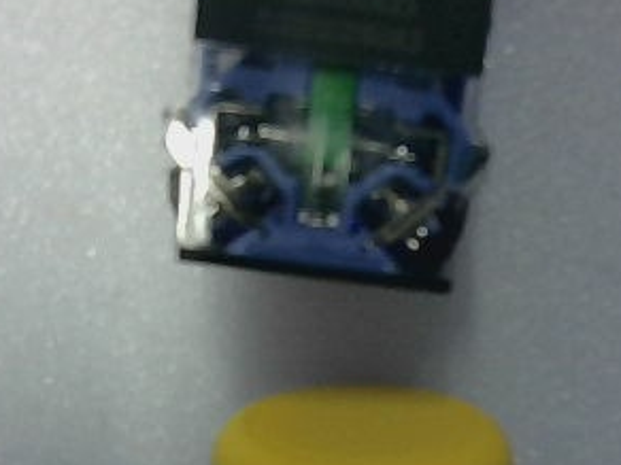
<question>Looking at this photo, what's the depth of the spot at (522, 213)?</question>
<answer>It's roughly 6.9 inches from the lens.</answer>
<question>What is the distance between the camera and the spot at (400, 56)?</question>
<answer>Maybe 5.3 inches.</answer>
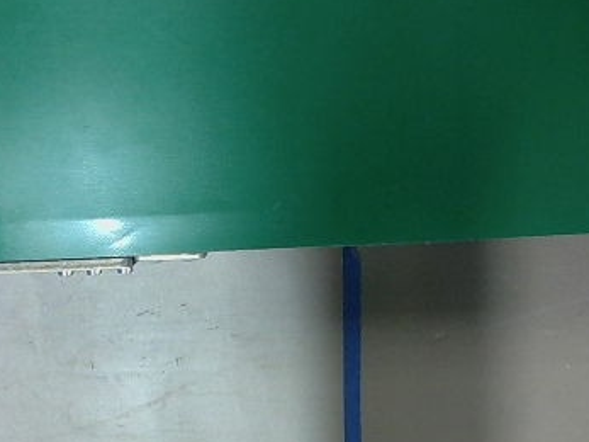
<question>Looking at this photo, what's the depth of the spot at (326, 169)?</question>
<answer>It's roughly 14.8 inches from the lens.</answer>
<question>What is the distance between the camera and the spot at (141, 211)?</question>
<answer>Maybe 14.9 inches.</answer>
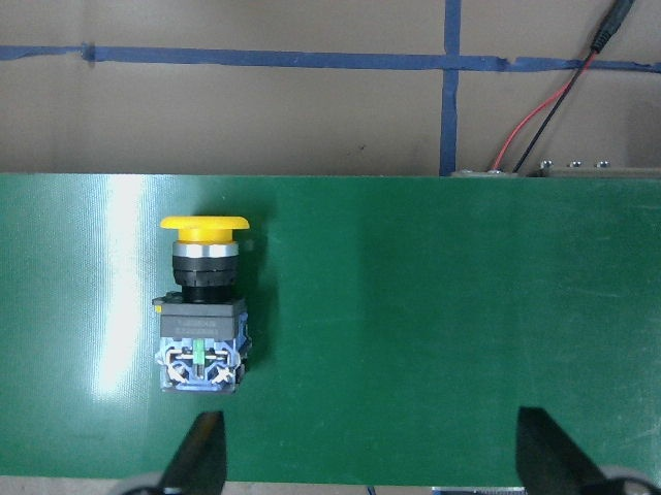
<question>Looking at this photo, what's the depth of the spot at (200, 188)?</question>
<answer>It's roughly 9.5 inches from the lens.</answer>
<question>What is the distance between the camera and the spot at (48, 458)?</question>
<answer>Maybe 9.3 inches.</answer>
